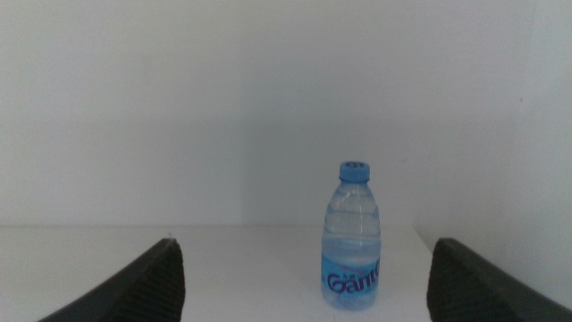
### whats the distance to the bottle located at x=352, y=232 from the gripper fingers
[A] 21 cm
[B] 31 cm
[C] 45 cm
B

